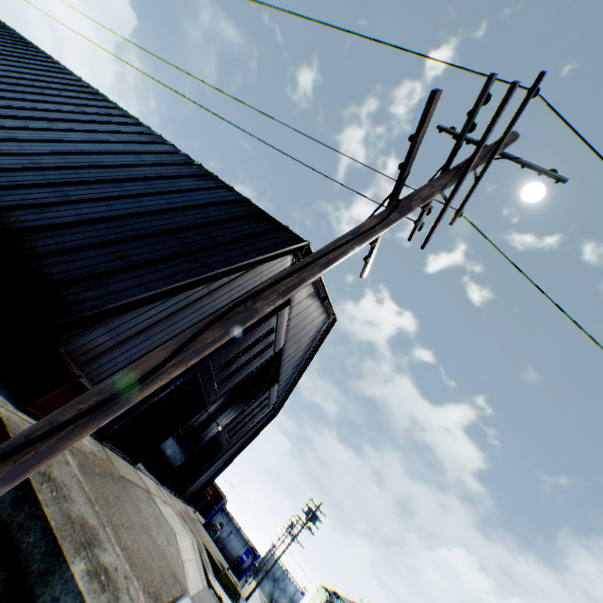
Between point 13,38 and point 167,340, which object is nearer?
point 167,340

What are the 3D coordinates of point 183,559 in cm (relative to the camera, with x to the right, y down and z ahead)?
(-522, 1137, 1330)

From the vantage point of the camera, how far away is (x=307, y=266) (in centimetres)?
253

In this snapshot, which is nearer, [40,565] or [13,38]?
[40,565]

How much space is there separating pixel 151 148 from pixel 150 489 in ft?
59.3

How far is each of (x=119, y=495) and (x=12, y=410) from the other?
4.82m

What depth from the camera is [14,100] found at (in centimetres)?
1658

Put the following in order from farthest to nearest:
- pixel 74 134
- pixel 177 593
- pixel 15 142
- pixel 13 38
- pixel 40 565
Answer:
1. pixel 13 38
2. pixel 74 134
3. pixel 15 142
4. pixel 177 593
5. pixel 40 565

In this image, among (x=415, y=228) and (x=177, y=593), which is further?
(x=177, y=593)

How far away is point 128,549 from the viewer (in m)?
7.04

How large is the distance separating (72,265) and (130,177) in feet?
21.5

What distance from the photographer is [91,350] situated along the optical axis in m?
9.09

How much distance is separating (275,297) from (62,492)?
6.79 metres

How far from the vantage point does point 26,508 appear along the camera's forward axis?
4855 mm

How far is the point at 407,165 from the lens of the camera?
3.13 m

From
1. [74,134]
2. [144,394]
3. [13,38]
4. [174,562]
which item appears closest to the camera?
[144,394]

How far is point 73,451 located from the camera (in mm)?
8062

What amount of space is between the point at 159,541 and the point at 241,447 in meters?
20.5

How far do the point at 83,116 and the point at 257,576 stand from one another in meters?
88.6

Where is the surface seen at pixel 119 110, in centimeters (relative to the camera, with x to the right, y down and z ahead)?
(-1219, -1276, 2016)

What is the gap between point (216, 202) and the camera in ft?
46.7

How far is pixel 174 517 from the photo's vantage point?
1608 centimetres

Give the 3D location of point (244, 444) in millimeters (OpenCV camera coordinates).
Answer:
(-5713, 14307, 30219)
